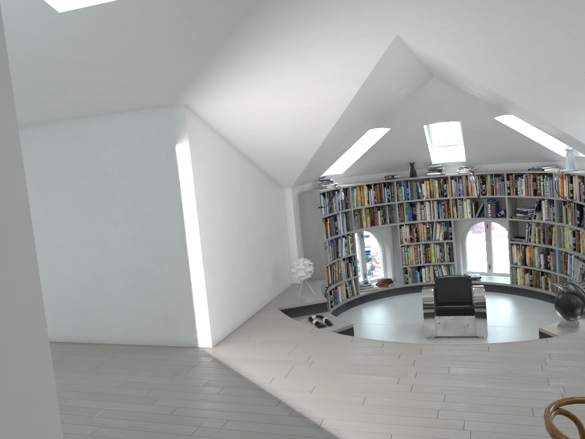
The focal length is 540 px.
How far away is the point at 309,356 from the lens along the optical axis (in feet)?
17.6

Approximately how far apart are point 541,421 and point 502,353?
1223 millimetres

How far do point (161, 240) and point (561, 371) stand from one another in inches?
160

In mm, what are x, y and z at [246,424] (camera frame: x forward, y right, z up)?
(4152, -348, -1561)

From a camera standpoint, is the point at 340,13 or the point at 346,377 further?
the point at 346,377

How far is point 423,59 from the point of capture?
538 centimetres

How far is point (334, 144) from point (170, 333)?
10.2ft

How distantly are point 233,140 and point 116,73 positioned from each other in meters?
1.75

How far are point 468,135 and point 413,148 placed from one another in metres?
0.92

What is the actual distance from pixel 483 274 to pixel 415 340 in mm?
2975

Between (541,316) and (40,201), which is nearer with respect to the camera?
(40,201)

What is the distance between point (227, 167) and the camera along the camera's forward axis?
6397 millimetres

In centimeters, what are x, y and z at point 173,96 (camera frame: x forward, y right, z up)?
(539, -119, 124)

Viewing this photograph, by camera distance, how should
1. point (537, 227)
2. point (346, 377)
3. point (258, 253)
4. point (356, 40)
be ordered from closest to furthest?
point (356, 40) < point (346, 377) < point (258, 253) < point (537, 227)

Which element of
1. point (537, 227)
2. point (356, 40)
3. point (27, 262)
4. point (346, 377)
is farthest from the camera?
point (537, 227)

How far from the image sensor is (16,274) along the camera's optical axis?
2710 millimetres

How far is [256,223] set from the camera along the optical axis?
281 inches

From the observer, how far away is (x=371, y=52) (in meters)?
4.45

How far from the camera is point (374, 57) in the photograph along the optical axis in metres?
4.52

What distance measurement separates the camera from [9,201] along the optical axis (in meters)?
2.68

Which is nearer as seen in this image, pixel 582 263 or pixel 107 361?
pixel 107 361

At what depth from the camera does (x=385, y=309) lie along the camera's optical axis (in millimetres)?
8819

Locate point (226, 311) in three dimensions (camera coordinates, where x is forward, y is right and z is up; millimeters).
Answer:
(6232, -757, -1059)
